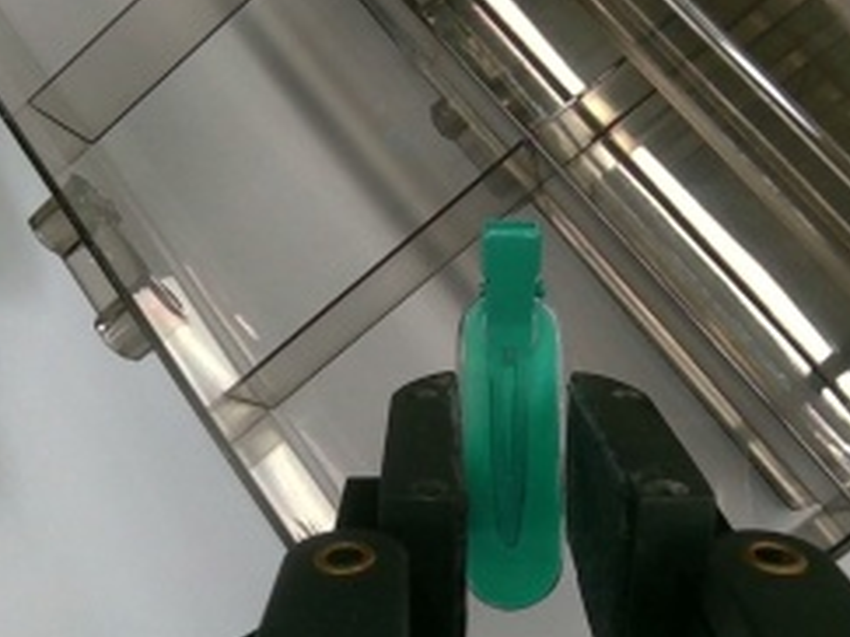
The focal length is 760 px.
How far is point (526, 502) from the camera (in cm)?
9.6
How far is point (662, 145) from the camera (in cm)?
20.3
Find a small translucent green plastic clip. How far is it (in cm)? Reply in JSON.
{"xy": [508, 330], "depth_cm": 9.5}
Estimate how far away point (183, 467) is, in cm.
21.4
